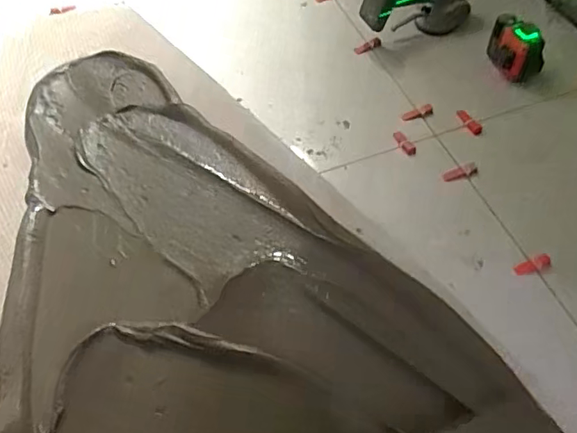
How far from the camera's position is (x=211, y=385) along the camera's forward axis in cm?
48.4

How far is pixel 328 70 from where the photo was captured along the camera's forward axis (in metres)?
1.364

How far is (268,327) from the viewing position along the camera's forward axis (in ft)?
1.682

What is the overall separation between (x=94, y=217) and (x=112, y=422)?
25.2 centimetres

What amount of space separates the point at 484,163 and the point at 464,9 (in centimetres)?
51.5

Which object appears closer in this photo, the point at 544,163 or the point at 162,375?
the point at 162,375

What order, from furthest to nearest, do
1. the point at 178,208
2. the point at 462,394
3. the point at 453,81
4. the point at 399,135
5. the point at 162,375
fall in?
the point at 453,81 → the point at 399,135 → the point at 178,208 → the point at 162,375 → the point at 462,394

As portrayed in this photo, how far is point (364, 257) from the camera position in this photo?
549 millimetres

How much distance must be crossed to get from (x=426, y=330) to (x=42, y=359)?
1.262 ft

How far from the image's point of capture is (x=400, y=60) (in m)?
1.358

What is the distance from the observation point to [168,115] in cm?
71.8

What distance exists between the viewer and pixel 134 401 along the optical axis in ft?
1.581

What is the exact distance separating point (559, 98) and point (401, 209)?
1.673 ft

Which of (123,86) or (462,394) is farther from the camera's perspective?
(123,86)

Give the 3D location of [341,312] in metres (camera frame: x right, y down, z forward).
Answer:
(0.054, 0.099, 0.516)

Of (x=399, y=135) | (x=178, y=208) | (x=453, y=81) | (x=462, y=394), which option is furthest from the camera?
(x=453, y=81)

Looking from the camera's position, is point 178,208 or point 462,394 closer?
point 462,394

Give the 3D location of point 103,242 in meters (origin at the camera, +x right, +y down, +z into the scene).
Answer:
(-0.216, 0.031, 0.595)

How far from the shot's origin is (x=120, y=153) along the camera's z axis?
26.88 inches

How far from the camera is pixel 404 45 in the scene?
141.0 cm

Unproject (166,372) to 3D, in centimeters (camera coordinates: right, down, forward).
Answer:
(-12.1, 15.5, 49.7)

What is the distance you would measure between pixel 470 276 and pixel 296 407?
0.589m

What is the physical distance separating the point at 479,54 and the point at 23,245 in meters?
1.163
